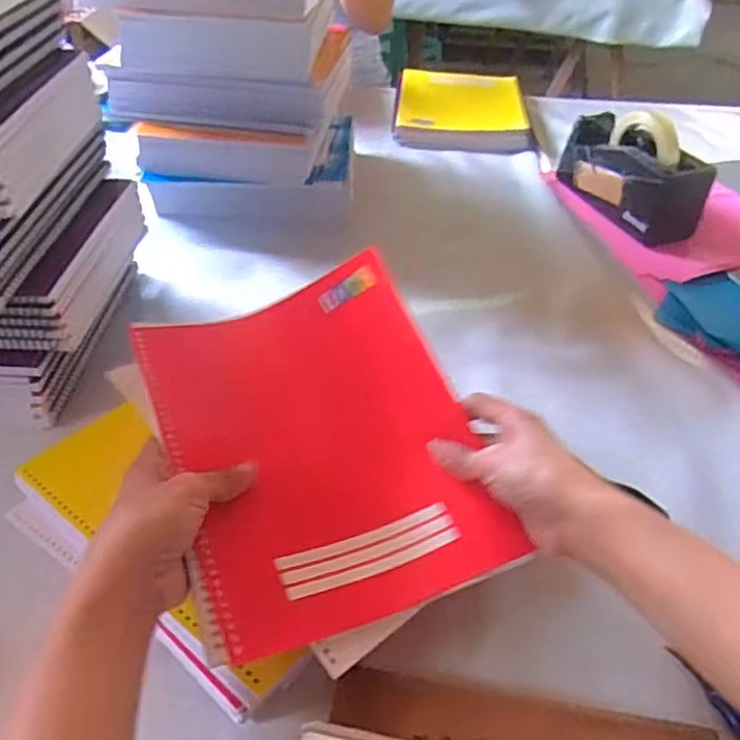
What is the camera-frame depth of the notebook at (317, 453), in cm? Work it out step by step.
Opposite edges: (277, 300), (380, 620)
Physical size parallel to the image plane ≈ 21.9 cm
Apparent size = √((380 − 277)² + (620 − 300)²) = 336 px
Focal length ≈ 650 px
Depth = focal length × physical size ÷ apparent size = 650 × 21.9 ÷ 336 = 42.4 cm
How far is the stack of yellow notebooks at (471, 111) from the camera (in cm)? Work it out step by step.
Opposite edges: (393, 112), (530, 122)
Physical size parallel to the image plane ≈ 22.1 cm
Apparent size = √((530 − 393)² + (122 − 112)²) = 137 px
Depth = focal length × physical size ÷ apparent size = 650 × 22.1 ÷ 137 = 104.9 cm
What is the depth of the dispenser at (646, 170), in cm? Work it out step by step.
Opposite edges: (575, 123), (701, 218)
Physical size parallel to the image plane ≈ 19.7 cm
Apparent size = √((701 − 575)² + (218 − 123)²) = 158 px
Depth = focal length × physical size ÷ apparent size = 650 × 19.7 ÷ 158 = 81.0 cm
